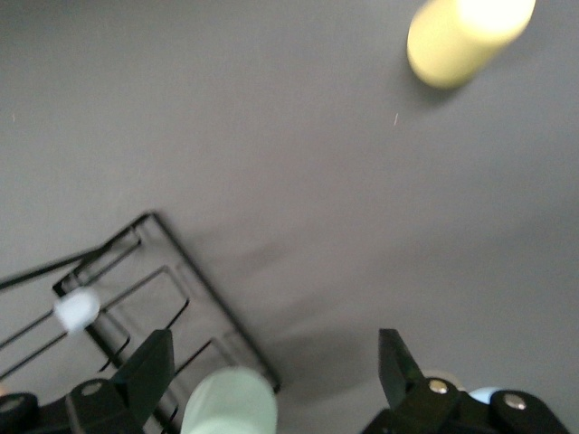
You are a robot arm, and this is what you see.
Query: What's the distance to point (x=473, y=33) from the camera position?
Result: about 24.9 centimetres
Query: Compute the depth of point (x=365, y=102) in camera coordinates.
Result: about 33.3 centimetres
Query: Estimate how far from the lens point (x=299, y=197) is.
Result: about 34.5 centimetres
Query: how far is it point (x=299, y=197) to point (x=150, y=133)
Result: about 16.0 centimetres
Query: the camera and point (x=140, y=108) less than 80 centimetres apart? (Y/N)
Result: Y
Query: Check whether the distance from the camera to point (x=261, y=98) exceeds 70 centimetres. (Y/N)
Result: N
